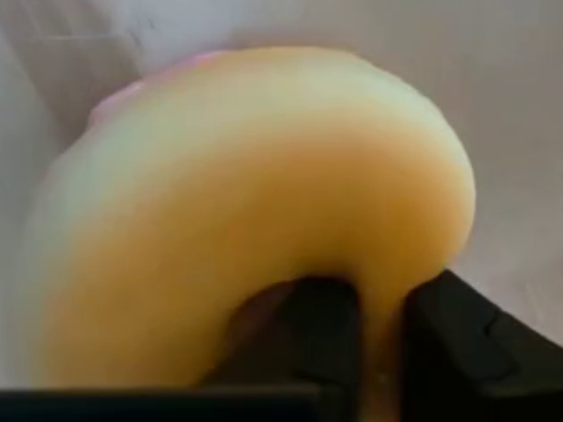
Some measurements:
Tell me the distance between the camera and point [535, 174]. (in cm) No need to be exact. 11
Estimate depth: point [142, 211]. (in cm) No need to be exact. 8
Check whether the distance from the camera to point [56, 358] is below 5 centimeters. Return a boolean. False
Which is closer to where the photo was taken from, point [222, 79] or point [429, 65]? point [222, 79]
